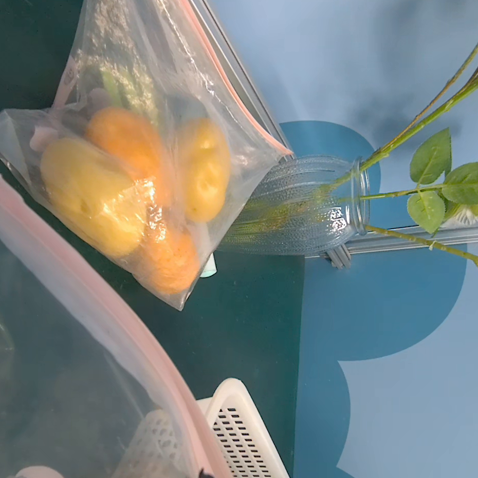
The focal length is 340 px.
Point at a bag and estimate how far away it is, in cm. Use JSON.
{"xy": [146, 157], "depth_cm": 26.2}
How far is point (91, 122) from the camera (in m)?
0.250
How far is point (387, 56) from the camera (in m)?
0.375
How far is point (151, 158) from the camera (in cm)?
26.7
